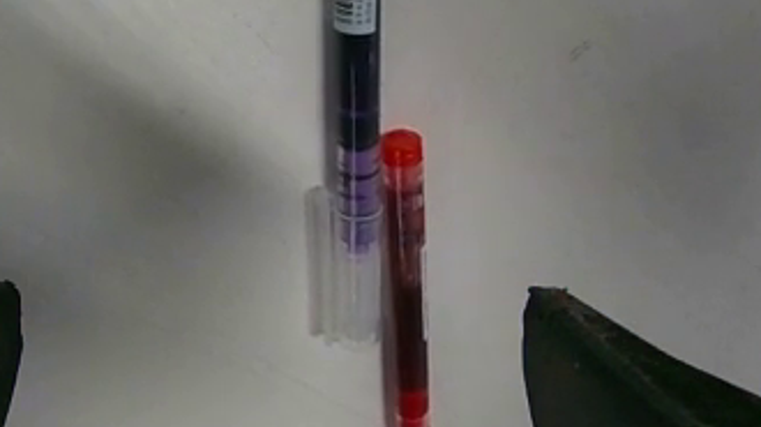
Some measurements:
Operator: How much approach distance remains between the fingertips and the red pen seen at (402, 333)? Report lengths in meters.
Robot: 0.040 m
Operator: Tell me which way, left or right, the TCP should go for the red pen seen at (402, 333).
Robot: right
